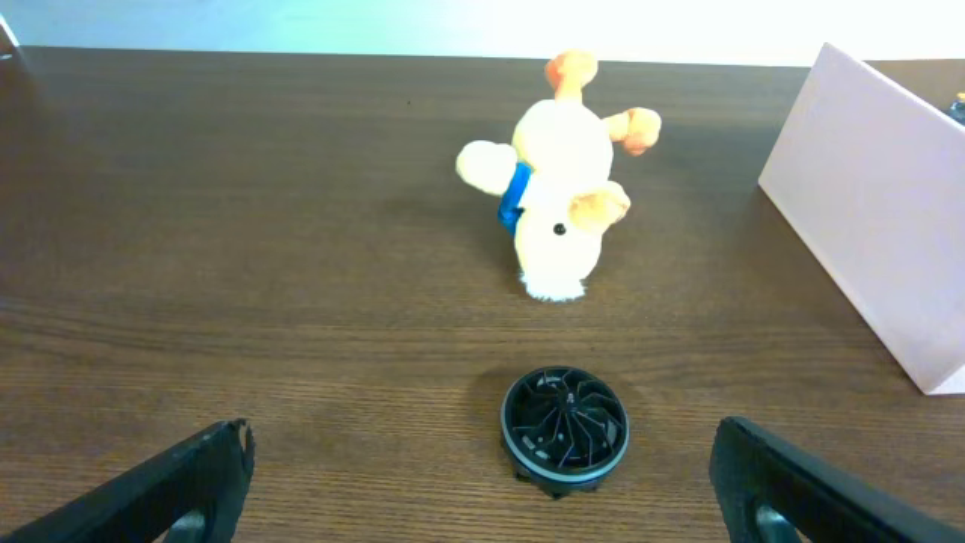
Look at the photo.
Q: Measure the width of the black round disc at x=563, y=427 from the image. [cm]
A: Edge to edge, the black round disc at x=563, y=427 spans 5.1 cm.
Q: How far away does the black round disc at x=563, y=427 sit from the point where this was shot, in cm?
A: The black round disc at x=563, y=427 lies at roughly 19.5 cm from the camera.
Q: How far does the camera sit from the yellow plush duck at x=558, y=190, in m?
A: The range from the camera to the yellow plush duck at x=558, y=190 is 0.270 m.
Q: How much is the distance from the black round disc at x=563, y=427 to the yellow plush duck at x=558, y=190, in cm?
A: The yellow plush duck at x=558, y=190 lies at a distance from the black round disc at x=563, y=427 of about 13.1 cm.
